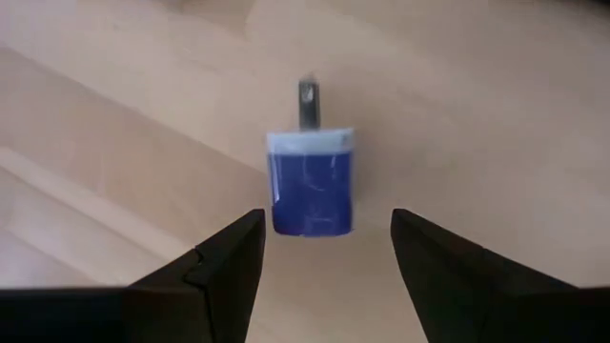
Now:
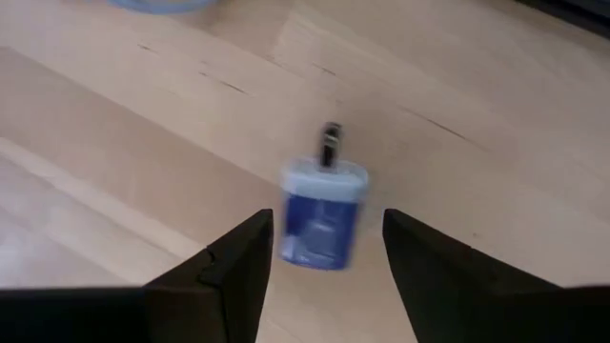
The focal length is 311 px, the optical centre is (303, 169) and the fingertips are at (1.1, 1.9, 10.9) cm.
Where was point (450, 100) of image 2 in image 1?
[431, 69]
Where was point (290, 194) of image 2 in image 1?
[274, 156]
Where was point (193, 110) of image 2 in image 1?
[167, 93]
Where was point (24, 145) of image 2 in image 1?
out of view
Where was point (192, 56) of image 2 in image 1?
[164, 36]
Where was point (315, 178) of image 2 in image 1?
[299, 135]
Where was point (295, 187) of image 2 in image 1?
[279, 146]
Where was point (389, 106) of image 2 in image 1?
[371, 78]
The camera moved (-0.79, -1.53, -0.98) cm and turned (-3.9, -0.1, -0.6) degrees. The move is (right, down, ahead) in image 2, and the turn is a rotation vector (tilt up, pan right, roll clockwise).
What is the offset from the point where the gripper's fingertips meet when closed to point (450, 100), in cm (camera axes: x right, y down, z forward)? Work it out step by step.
Same point in image 1: (431, 69)
Lens distortion: small
Corrected for the turn = (431, 69) rotated by (3.9, 0.1, 0.6) degrees = (436, 46)
Disparity in y = 46 - 100 = -54 px
Pixels from centre = 46 - 169 = -123 px
Depth = (focal length * move down - pixels from centre * move ahead) / disparity = (311 * (-1.53) - (-123) * (-0.98)) / (-54) = (-475.83 - 120.54) / (-54) = -596.37 / (-54) = 11.0 cm
Right of the camera = (x - centre x) * depth / focal length = (450 - 303) * 11.0 / 311 = 5.2 cm
Down from the camera = (y - centre y) * depth / focal length = (100 - 169) * 11.0 / 311 = -2.4 cm
Offset = (right, down, depth) - fingertips = (5.2, -2.4, 11.0) - (1.1, 1.9, 10.9) = (4.1, -4.3, 0.1) cm
Between the fingers? no
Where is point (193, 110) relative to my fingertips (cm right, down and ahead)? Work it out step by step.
Same point in image 1: (167, 93)
Lens distortion: small
Corrected for the turn = (167, 93) rotated by (3.9, 0.1, 0.6) degrees = (166, 69)
Disparity in y = 69 - 110 = -41 px
Pixels from centre = 69 - 169 = -100 px
Depth = (focal length * move down - pixels from centre * move ahead) / disparity = (311 * (-1.53) - (-100) * (-0.98)) / (-41) = (-475.83 - 98) / (-41) = -573.83 / (-41) = 14.0 cm
Right of the camera = (x - centre x) * depth / focal length = (193 - 303) * 14.0 / 311 = -5.0 cm
Down from the camera = (y - centre y) * depth / focal length = (110 - 169) * 14.0 / 311 = -2.7 cm
Offset = (right, down, depth) - fingertips = (-5.0, -2.7, 14.0) - (1.1, 1.9, 10.9) = (-6.1, -4.6, 3.1) cm
Between the fingers? no
